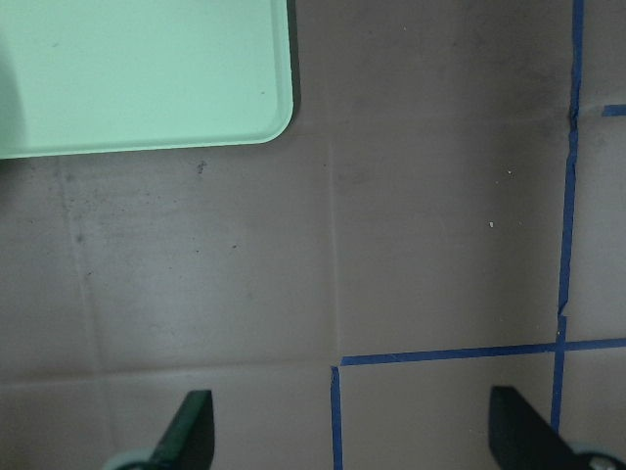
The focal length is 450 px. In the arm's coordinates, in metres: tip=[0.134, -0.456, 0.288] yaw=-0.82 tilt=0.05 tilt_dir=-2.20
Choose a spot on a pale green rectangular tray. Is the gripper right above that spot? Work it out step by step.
Pale green rectangular tray: at (103, 75)
Spot straight below the gripper: (325, 251)
Error right in the picture ≈ -0.198 m
Error up in the picture ≈ 0.167 m
Picture right, in the arm's axes = (cos(yaw), sin(yaw)) = (cos(-0.82), sin(-0.82)) = (0.682, -0.731)
Picture up, in the arm's axes = (-sin(yaw), cos(yaw)) = (0.731, 0.682)
Move = error right × picture right + error up × picture up = -0.198 × (0.682, -0.731) + 0.167 × (0.731, 0.682) = (-0.013, 0.259) m
Target = tip + move = (0.134, -0.456) + (-0.013, 0.259) = (0.121, -0.197) m
Length of the move = √((-0.013)² + 0.259²) = 0.259 m
Lined up (within 0.02 m)? 0.259 ≥ 0.02, so no
